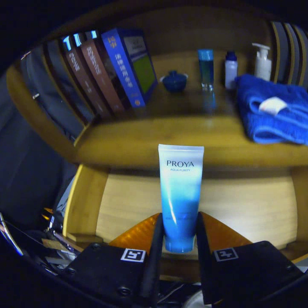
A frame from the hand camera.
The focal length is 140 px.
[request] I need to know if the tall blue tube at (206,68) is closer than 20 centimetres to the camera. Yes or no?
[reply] no
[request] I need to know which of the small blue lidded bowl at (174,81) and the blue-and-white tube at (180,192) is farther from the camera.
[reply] the small blue lidded bowl
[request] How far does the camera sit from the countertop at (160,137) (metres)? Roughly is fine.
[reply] 0.25 metres
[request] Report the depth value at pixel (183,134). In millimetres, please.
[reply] 235 millimetres
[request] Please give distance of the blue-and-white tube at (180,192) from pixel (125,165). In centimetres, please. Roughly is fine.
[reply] 13 centimetres
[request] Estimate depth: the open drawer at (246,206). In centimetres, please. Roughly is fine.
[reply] 22 centimetres
